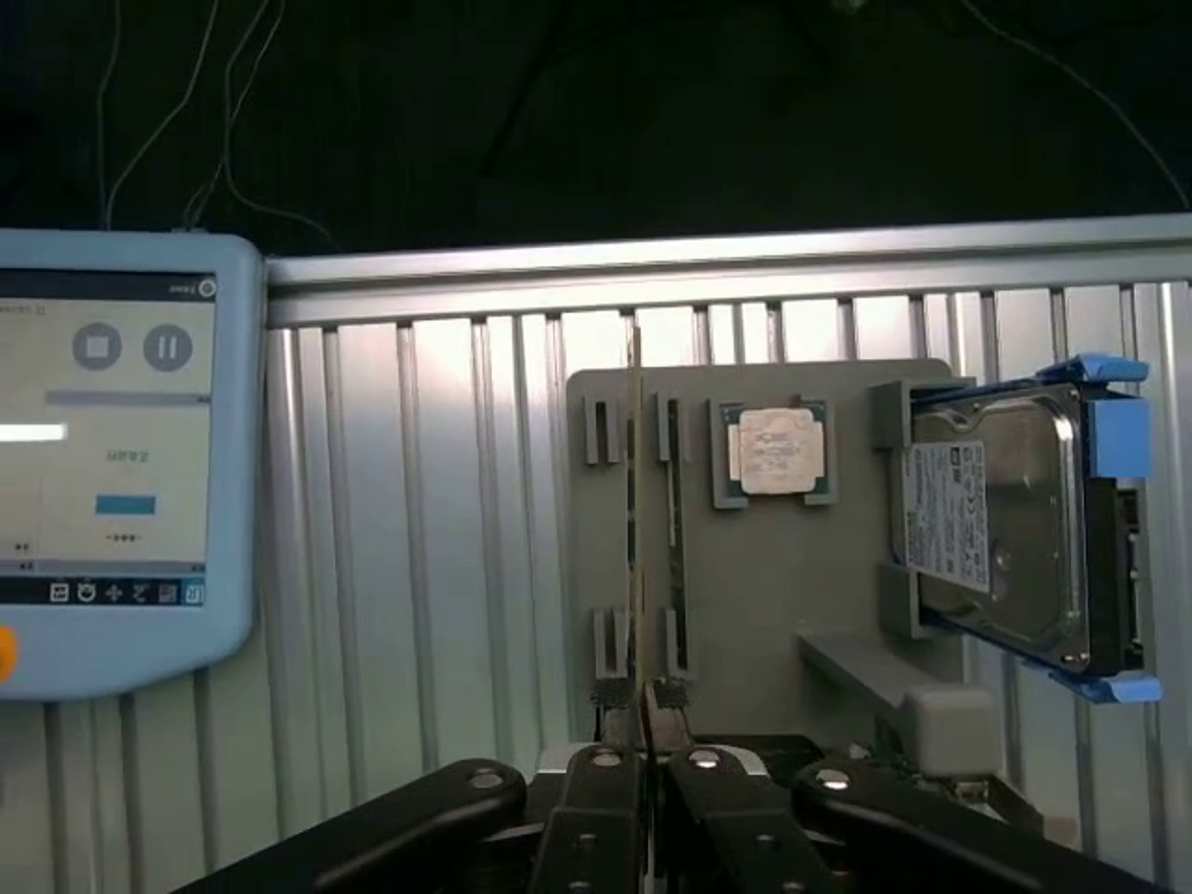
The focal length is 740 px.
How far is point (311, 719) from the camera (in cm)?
38.9
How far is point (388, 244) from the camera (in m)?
1.219
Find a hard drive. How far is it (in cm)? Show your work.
Pixel: (1019, 554)
Edge pixels: (1022, 386), (1022, 652)
Span in pixels = 652 - 386 = 266 px
Actual span ≈ 10.2 cm
Distance = focal length * actual span / span in pixels = 740 * 10.2 / 266 = 28.4 cm
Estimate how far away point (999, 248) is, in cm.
40.2
